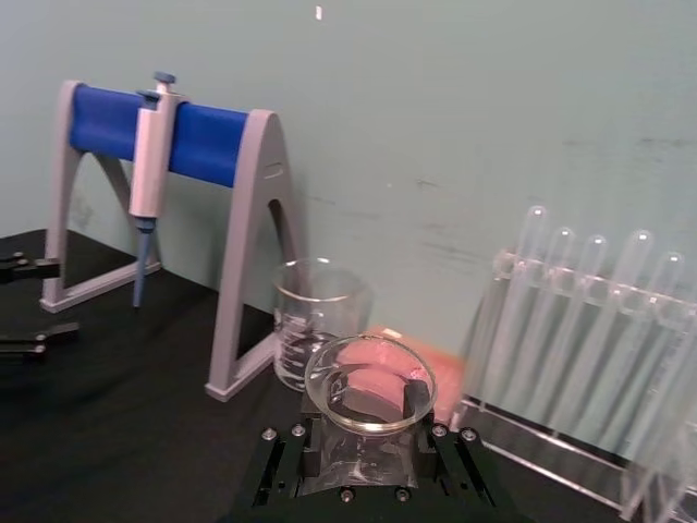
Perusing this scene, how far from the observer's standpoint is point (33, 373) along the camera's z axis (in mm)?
435

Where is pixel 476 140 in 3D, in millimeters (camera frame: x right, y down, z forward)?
(115, -107, 377)

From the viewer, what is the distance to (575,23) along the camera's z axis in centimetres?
31.4

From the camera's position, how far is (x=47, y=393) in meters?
0.413

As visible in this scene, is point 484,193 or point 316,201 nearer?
point 484,193

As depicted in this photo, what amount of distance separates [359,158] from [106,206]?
484mm

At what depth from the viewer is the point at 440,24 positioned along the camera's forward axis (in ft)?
1.179

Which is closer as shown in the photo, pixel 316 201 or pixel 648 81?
pixel 648 81

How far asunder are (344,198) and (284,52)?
16.2cm

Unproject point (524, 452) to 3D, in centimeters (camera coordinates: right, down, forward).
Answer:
(16.8, 18.0, 40.0)

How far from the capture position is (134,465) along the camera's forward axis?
0.351 metres

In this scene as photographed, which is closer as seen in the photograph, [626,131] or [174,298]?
[626,131]

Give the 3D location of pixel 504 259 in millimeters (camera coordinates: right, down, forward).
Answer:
(132, -2, 355)

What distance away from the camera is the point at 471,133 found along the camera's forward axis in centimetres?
37.7

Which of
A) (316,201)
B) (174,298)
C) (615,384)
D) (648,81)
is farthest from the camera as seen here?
(174,298)

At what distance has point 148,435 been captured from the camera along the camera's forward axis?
38.1cm

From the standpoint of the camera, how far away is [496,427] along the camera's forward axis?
42.5cm

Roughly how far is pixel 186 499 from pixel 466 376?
0.875 ft

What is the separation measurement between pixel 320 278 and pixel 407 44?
0.246m

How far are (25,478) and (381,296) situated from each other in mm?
353

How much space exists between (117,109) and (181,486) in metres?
0.378

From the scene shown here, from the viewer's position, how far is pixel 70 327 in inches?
13.44

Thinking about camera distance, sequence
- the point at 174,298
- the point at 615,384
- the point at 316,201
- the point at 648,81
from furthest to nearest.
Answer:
1. the point at 174,298
2. the point at 316,201
3. the point at 615,384
4. the point at 648,81
